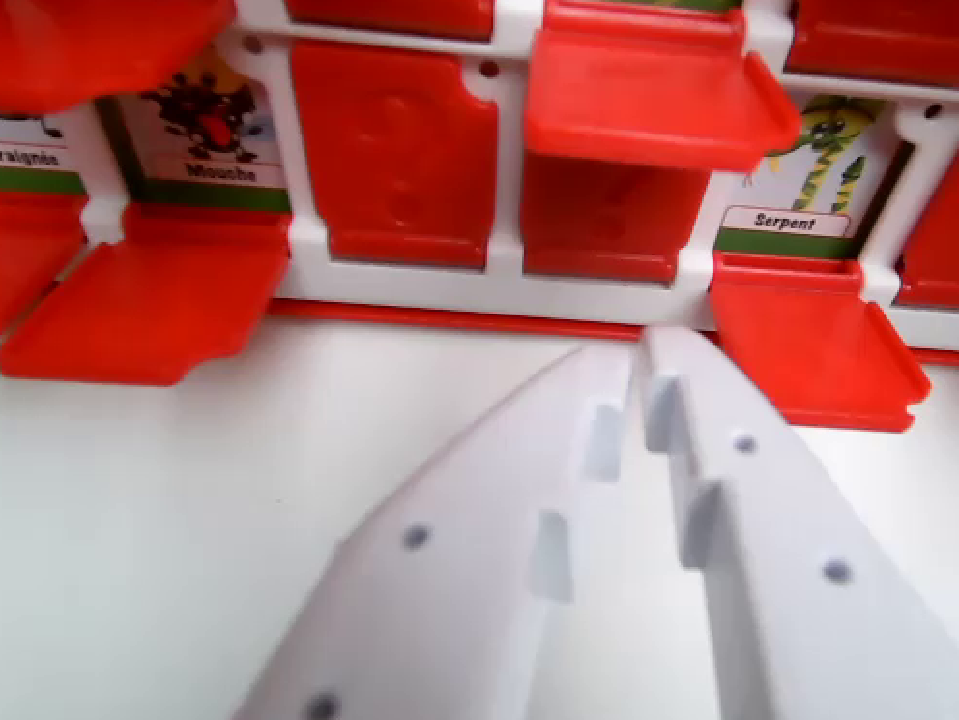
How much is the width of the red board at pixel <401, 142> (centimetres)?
about 2.7 centimeters
